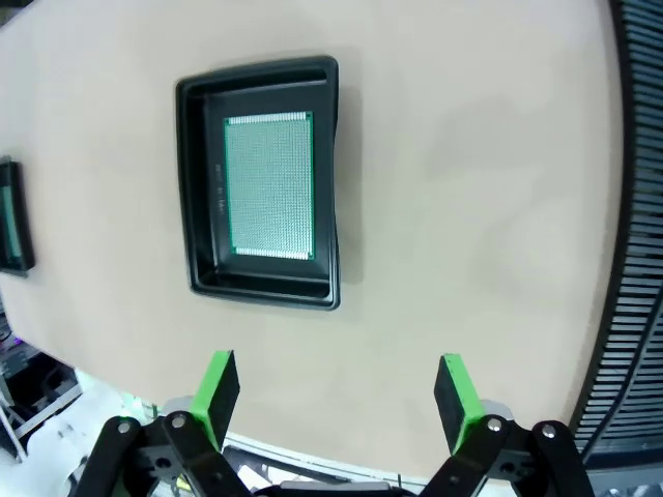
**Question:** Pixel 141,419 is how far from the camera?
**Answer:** It's about 26.5 in away.

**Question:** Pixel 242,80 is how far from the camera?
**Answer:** It's about 10.2 in away.

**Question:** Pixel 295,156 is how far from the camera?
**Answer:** It's about 11.3 in away.

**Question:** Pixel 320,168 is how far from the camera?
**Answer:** It's about 11.2 in away.

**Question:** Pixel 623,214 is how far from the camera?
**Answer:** It's about 8.5 in away.

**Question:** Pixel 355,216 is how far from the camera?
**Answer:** It's about 11.3 in away.

